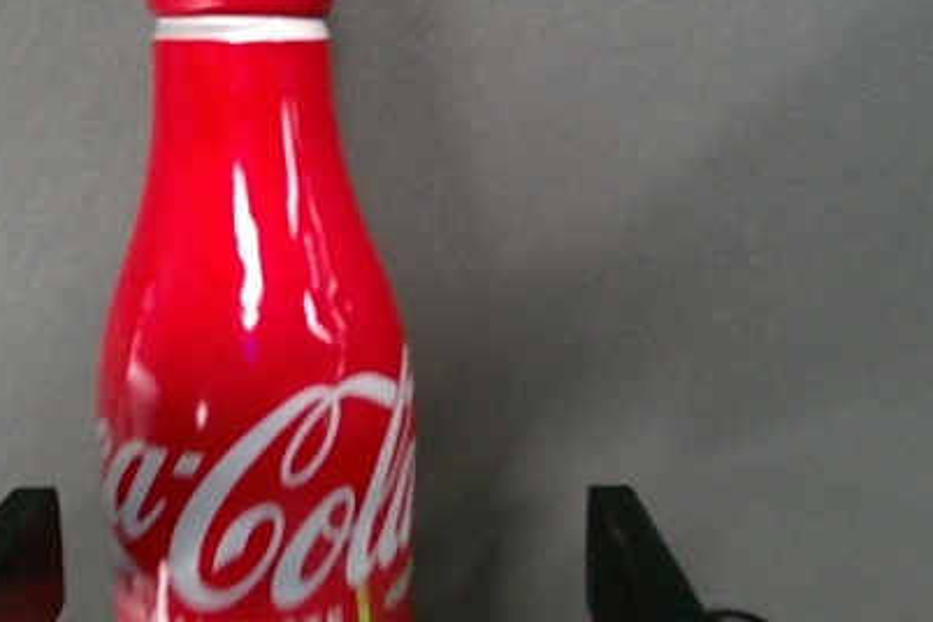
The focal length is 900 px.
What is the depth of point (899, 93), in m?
0.162
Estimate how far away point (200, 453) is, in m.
0.119
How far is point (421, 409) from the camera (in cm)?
17.4
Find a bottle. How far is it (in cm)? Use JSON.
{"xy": [263, 404], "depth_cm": 11.9}
